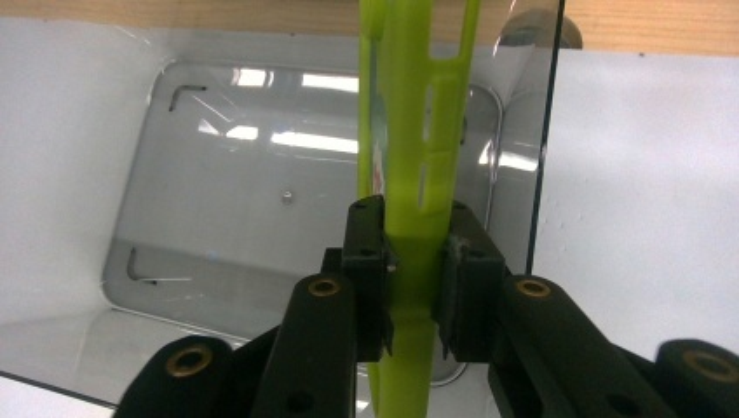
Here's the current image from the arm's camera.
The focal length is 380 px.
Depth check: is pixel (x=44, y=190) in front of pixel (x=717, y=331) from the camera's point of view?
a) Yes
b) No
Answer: b)
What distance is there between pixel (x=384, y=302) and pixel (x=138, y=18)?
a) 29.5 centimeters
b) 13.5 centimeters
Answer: a)
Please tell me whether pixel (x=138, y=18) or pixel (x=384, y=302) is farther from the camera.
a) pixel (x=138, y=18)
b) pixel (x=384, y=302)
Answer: a)
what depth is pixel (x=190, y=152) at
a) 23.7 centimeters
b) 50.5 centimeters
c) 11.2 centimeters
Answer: a)
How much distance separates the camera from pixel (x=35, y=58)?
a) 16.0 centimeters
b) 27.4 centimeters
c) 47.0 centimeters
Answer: b)
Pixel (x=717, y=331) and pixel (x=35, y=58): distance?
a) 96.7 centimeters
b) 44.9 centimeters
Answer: b)
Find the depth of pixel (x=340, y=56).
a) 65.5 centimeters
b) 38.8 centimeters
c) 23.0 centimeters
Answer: c)
